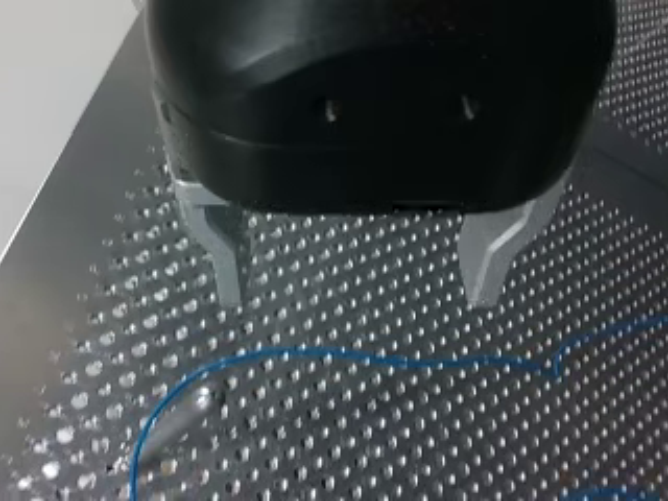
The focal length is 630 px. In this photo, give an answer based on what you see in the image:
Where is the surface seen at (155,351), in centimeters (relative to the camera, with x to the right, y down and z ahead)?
(-11.0, 6.2, 38.4)

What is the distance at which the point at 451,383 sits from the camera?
477mm

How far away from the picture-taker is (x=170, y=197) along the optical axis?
433 millimetres

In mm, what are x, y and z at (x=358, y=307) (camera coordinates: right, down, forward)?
(18, 42, 464)

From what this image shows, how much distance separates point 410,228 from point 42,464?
0.32 metres

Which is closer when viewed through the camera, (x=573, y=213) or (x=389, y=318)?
(x=389, y=318)

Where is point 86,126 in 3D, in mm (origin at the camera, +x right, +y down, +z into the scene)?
(-167, -84, 427)

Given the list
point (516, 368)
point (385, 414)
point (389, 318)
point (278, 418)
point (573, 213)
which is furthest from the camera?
point (573, 213)

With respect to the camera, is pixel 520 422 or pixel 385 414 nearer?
pixel 385 414

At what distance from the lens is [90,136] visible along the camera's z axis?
42.5cm

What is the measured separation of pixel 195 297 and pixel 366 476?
163 millimetres

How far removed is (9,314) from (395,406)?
0.840 ft

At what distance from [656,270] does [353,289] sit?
0.35 meters

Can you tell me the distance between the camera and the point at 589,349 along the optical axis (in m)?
0.56

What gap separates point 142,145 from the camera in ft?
1.45

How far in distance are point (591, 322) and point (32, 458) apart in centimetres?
45.9

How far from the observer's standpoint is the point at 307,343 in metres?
0.43

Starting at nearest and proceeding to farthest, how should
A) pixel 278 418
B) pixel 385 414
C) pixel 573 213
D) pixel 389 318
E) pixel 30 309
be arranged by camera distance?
pixel 30 309 → pixel 278 418 → pixel 385 414 → pixel 389 318 → pixel 573 213

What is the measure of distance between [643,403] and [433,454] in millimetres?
232

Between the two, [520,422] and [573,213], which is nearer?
[520,422]

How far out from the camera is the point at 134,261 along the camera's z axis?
15.83 inches

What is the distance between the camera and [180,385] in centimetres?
37.6

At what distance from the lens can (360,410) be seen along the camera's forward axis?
0.43 meters
